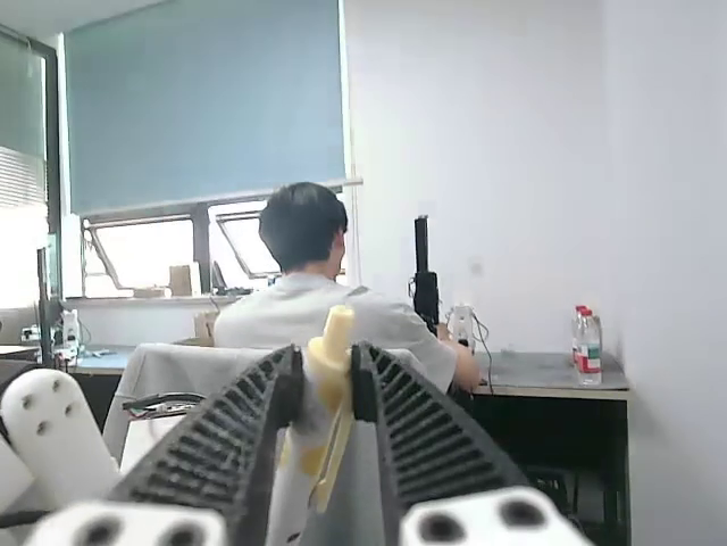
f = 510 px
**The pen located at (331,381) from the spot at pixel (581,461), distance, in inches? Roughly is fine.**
I'd say 61 in.

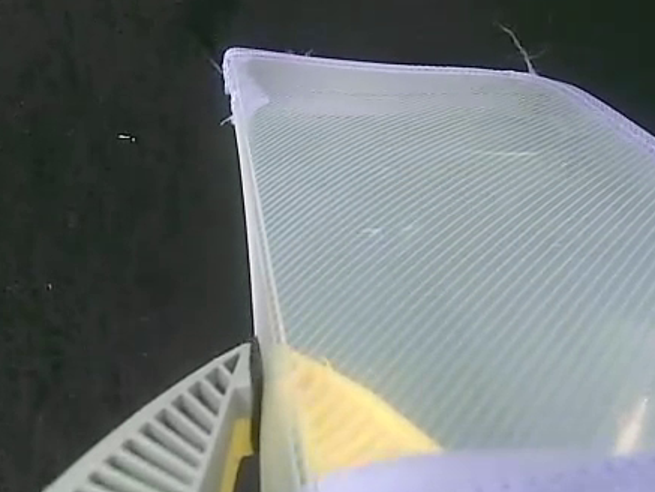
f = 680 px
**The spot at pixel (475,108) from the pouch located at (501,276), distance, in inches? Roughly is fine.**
I'd say 2 in.

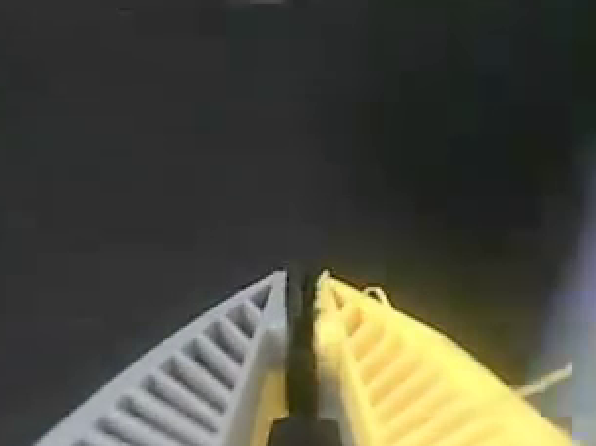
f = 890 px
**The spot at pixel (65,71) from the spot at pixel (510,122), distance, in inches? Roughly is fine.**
I'd say 3 in.

